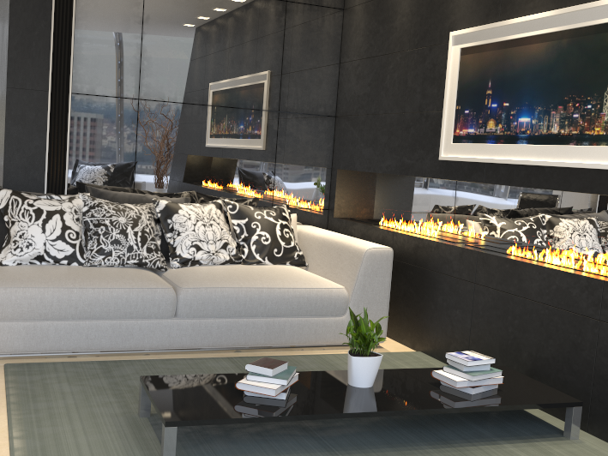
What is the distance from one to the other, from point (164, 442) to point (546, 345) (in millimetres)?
2123

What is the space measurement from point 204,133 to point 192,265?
4.17 feet

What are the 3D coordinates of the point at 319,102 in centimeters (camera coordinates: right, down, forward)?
(13, -103, 627)

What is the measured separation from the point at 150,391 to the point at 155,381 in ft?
0.45

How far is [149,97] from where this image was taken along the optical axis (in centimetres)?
570

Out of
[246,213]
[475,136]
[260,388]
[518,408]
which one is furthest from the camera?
[246,213]

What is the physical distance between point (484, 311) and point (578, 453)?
3.80ft

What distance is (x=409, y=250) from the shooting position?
207 inches

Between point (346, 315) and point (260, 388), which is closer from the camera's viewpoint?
point (260, 388)

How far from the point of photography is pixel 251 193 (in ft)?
20.1

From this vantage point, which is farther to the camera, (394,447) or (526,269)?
(526,269)

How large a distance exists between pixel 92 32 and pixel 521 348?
3.66 m

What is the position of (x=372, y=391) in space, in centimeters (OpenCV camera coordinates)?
(31, 75, 354)

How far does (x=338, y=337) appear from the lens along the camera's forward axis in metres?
5.00

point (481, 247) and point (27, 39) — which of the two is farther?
point (27, 39)

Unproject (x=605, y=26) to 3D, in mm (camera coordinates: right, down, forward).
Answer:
(1439, -965, 3718)

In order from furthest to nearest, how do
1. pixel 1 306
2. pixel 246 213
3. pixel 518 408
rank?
1. pixel 246 213
2. pixel 1 306
3. pixel 518 408

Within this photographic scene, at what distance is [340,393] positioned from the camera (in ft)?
11.4

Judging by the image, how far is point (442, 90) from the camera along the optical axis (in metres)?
4.95

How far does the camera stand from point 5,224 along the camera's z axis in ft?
15.8

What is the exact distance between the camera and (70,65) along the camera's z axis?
5.44 meters

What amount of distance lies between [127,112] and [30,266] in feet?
5.09

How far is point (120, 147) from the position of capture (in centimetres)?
565
